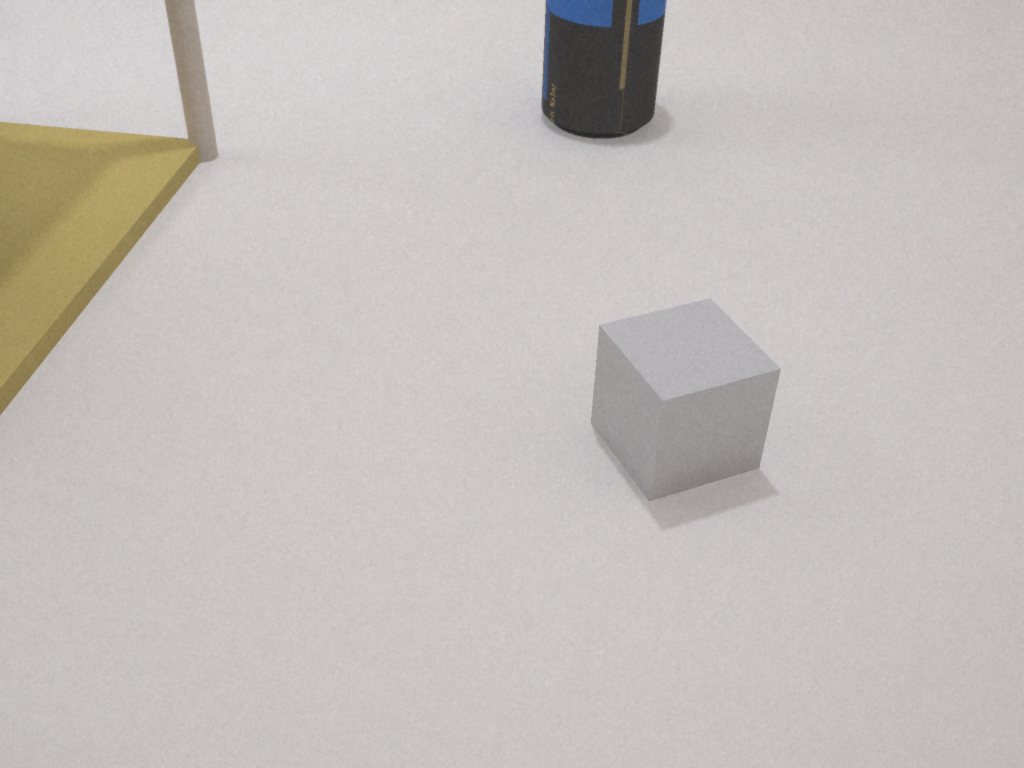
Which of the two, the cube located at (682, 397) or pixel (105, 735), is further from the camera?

The cube located at (682, 397)

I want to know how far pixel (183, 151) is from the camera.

About 59.7cm

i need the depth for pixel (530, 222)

About 56.6cm

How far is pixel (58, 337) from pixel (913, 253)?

About 40.2cm

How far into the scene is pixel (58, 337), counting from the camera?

About 47.8cm

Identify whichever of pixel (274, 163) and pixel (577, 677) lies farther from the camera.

Pixel (274, 163)

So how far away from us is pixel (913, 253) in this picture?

About 55.1cm

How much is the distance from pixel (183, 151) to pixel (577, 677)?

About 38.3cm

